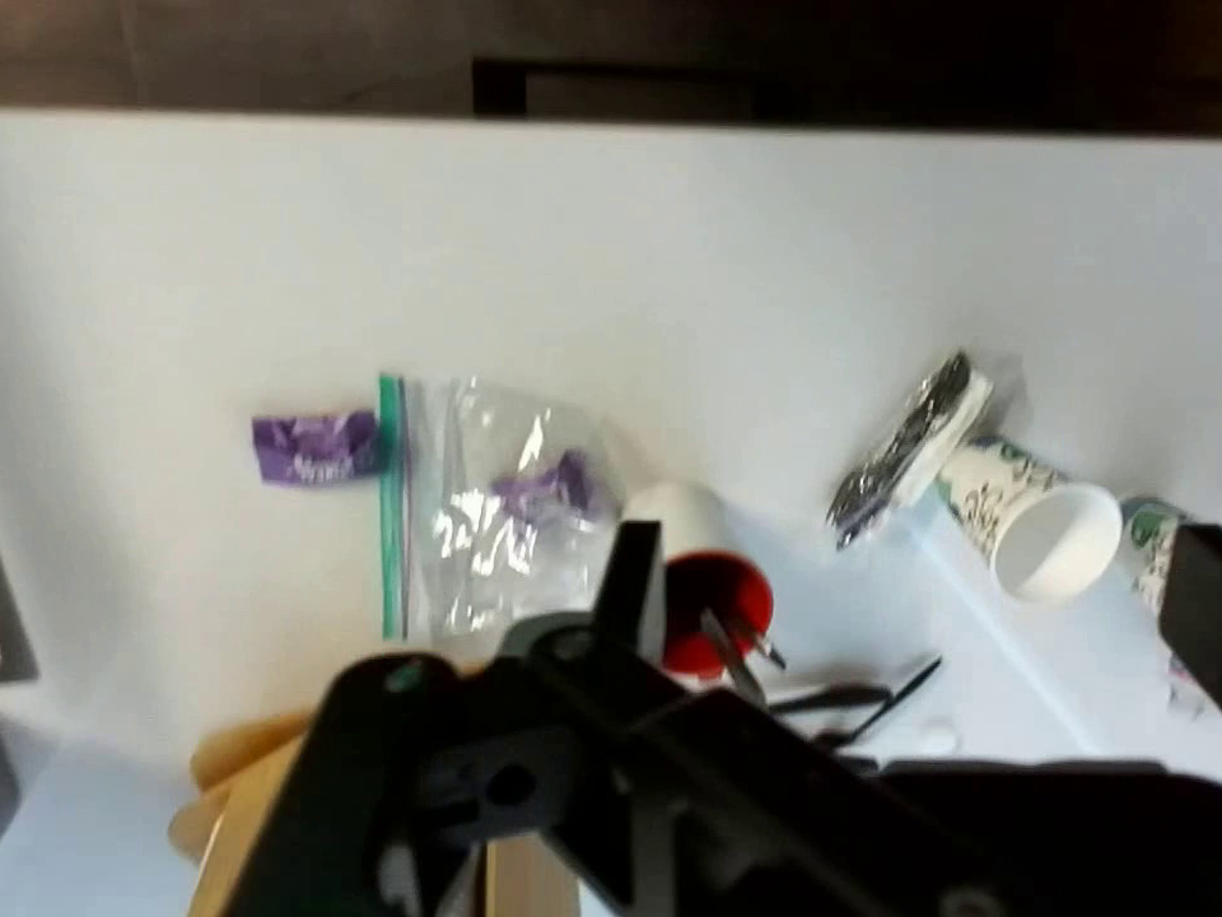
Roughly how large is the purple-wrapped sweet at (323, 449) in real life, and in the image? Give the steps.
True span ~ 6.8 cm
Edge pixels: (257, 454), (377, 445)
Apparent span = sqrt((377 - 257)**2 + (454 - 445)**2) = 120 px
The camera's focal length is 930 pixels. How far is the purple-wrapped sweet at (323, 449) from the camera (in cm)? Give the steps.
Distance from the camera = focal length * true span / apparent span = 930 * 6.8 / 120 = 52.7 cm
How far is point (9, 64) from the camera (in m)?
1.214
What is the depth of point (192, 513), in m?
0.561
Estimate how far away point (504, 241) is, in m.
0.532
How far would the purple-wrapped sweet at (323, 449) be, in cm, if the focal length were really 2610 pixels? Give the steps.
Distance from the camera = focal length * true span / apparent span = 2610 * 6.8 / 120 = 147.9 cm
